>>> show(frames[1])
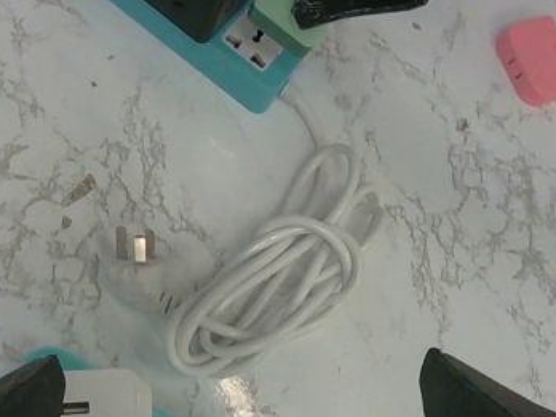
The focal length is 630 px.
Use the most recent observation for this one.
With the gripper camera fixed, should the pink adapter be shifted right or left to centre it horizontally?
left
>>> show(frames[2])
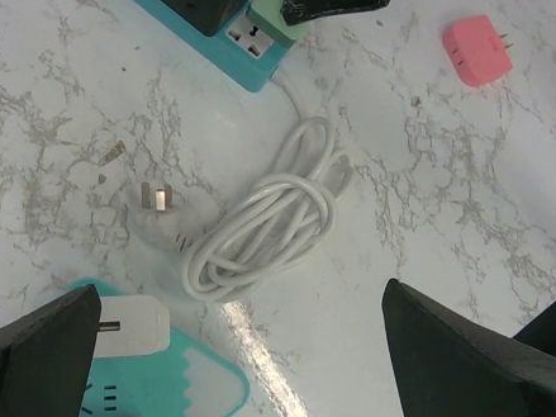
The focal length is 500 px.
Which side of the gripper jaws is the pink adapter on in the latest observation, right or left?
right
